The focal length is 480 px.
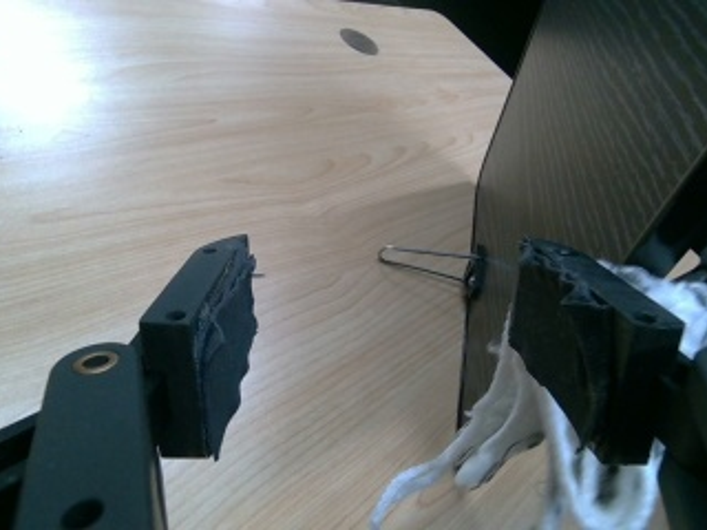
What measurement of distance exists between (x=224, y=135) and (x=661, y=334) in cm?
32.0

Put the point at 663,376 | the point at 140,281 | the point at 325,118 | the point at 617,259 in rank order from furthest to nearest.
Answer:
the point at 325,118, the point at 140,281, the point at 617,259, the point at 663,376

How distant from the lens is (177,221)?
27.8 centimetres

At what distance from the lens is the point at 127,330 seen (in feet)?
0.74

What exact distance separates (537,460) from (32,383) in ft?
0.90

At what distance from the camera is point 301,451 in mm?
229

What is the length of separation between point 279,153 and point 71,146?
0.14 meters

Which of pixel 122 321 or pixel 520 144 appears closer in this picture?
pixel 122 321

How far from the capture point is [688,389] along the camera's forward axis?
0.07 meters

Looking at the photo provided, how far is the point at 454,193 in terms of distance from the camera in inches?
16.99

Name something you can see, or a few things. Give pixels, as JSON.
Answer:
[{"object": "wire binder clip", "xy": [442, 266]}, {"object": "cloth", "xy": [518, 425]}]

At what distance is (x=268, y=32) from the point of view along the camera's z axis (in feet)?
1.51

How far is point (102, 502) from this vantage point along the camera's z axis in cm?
4.7

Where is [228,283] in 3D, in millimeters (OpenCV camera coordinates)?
(-23, 4, 89)

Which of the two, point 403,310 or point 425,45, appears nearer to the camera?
point 403,310

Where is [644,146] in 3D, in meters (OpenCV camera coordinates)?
(0.088, -0.036, 0.147)

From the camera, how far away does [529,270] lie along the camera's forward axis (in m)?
0.10

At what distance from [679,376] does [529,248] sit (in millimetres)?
37
